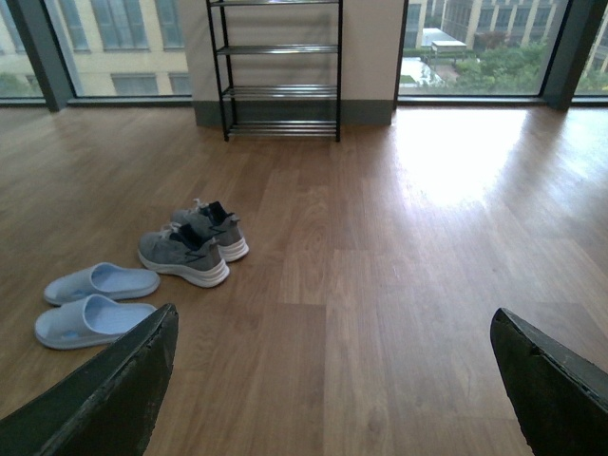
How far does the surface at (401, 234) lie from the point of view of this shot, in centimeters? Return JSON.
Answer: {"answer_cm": 101.9}
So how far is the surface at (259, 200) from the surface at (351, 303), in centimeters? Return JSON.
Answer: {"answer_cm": 51.3}
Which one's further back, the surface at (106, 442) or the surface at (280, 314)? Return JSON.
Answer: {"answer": "surface at (280, 314)"}
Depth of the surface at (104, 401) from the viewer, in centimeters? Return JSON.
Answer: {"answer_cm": 6.8}
